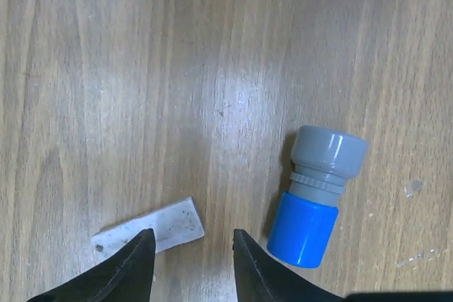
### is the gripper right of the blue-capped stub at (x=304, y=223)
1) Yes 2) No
2

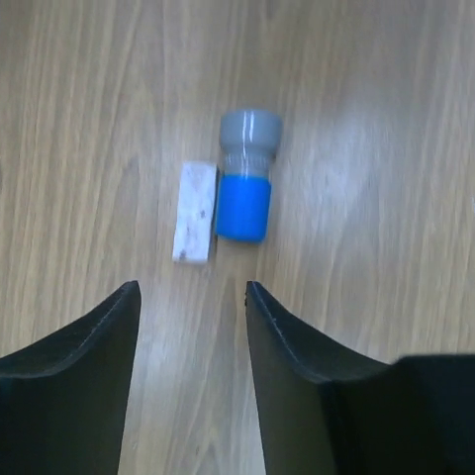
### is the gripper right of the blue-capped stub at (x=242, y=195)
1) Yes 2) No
2

